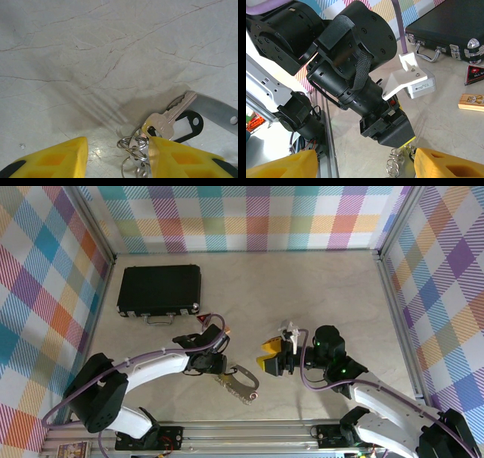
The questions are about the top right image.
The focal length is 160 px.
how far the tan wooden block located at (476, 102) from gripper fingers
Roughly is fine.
28 cm
